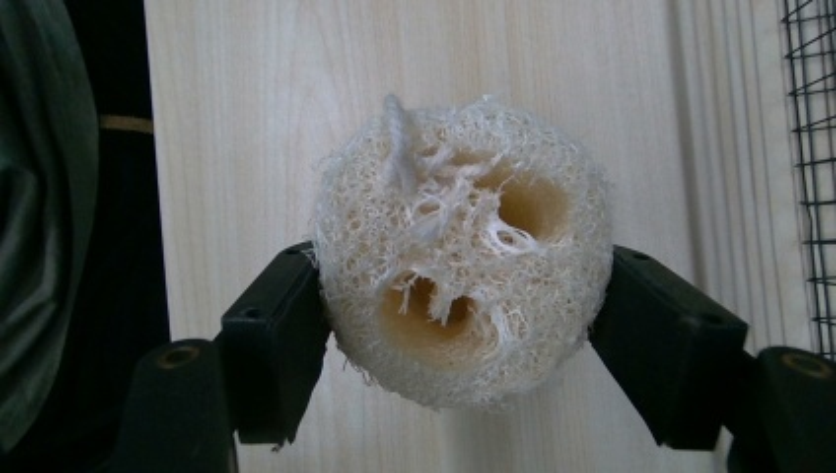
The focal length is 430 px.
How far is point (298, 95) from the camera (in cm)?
17.2
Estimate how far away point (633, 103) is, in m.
0.159
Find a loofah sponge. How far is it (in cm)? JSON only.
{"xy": [462, 243], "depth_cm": 6.9}
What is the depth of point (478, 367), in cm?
7.1
